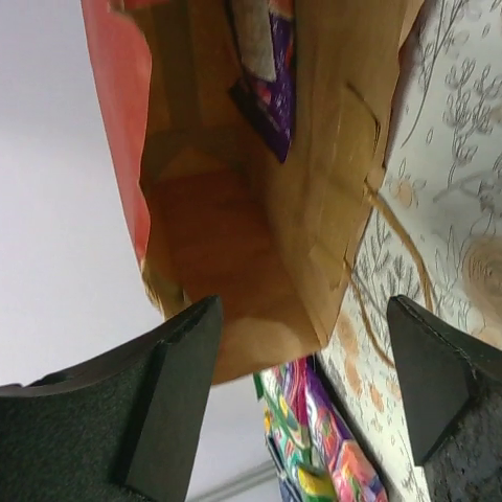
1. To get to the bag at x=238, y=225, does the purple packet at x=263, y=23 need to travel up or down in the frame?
Down
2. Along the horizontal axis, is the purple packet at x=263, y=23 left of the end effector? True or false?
True
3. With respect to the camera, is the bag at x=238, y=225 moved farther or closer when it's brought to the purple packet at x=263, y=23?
Closer
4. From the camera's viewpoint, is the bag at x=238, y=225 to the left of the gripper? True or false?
True
